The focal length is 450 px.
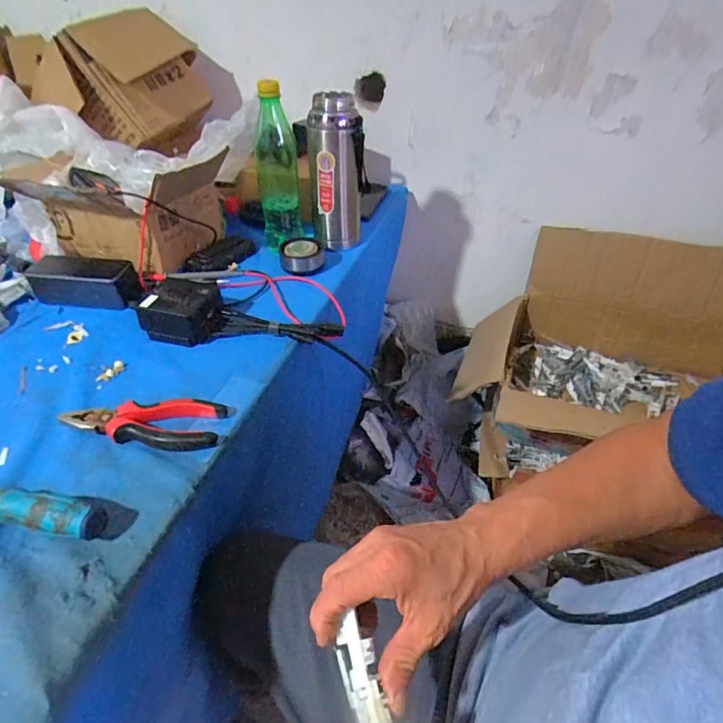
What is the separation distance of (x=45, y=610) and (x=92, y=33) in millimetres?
813

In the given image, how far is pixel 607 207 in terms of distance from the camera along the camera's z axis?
3.154ft

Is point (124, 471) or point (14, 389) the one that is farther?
point (14, 389)

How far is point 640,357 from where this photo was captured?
0.98 m

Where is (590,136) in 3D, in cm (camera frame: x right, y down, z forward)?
(42.0, -41.4, 83.4)

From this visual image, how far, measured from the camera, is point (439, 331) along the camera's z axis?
1127 millimetres

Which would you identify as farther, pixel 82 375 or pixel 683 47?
pixel 683 47

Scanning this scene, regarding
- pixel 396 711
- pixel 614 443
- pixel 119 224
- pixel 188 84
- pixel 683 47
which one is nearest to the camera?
pixel 396 711

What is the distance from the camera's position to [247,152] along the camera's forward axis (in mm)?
782

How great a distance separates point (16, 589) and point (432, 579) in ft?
0.98

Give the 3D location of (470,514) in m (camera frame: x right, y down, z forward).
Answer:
(0.085, 0.119, 0.355)

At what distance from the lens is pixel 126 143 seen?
2.655ft

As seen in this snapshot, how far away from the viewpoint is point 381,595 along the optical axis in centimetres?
28.8

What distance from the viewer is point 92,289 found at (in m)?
0.60

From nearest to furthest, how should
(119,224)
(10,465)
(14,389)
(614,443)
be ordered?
(614,443) → (10,465) → (14,389) → (119,224)

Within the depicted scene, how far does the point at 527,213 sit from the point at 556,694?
899 millimetres

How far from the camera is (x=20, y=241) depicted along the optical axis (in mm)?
714

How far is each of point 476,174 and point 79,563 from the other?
2.965 feet

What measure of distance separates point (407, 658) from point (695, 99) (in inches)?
39.29

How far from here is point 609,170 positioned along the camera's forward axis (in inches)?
34.86

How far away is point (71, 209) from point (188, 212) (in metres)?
0.16

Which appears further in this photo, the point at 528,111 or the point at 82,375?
the point at 528,111

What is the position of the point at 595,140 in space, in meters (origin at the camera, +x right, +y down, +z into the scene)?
(0.428, -0.405, 0.832)
